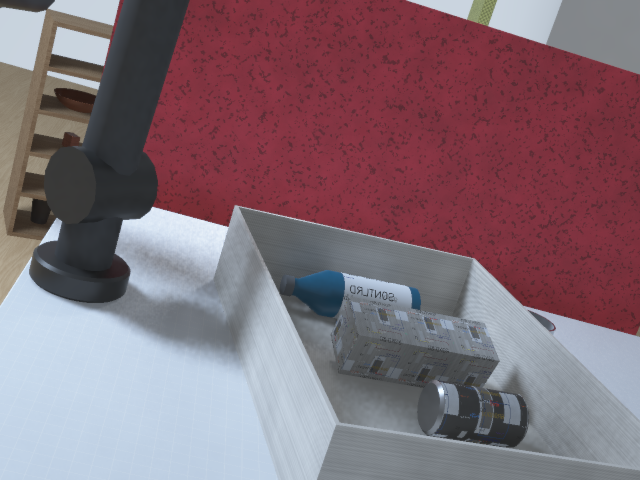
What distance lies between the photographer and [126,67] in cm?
111.4

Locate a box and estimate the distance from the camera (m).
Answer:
(411, 345), 1.199 m

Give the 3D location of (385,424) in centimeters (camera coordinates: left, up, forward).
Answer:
(-7.8, -22.0, 111.7)

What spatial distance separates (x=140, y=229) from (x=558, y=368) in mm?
693

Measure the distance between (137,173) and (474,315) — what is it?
0.573 m

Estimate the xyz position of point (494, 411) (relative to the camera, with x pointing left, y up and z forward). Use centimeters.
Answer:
(-20.8, -20.4, 111.3)

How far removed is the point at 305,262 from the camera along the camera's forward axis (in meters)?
1.421

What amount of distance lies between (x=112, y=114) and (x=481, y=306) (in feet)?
2.079

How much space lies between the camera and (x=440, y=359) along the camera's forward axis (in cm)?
122.2

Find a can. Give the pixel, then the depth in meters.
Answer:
(472, 414), 1.102 meters

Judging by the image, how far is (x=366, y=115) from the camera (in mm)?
1701

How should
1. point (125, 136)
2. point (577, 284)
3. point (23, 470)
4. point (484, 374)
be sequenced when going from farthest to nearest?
point (577, 284), point (484, 374), point (125, 136), point (23, 470)

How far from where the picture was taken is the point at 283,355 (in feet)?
3.297

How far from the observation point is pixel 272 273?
141.5 cm

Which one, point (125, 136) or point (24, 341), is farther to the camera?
point (125, 136)

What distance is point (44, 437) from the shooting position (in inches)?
34.82

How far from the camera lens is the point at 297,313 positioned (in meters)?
1.366

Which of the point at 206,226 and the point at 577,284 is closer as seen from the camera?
the point at 206,226

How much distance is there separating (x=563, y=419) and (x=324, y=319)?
37.5cm
